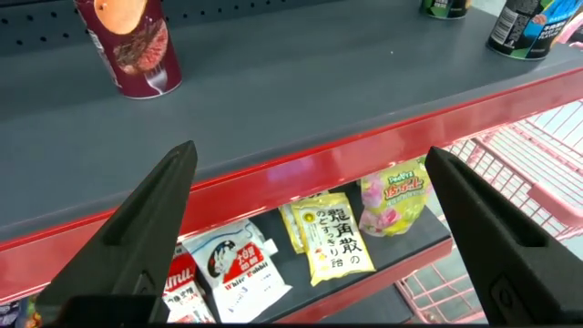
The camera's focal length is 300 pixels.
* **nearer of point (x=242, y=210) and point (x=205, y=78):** point (x=242, y=210)
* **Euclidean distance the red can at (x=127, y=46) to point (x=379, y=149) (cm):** 23.6
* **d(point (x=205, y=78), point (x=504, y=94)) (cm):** 31.2
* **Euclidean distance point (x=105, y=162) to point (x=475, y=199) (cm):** 24.7
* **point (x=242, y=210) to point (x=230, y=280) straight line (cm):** 36.0
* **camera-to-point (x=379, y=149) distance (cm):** 26.6
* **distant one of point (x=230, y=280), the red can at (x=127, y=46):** point (x=230, y=280)
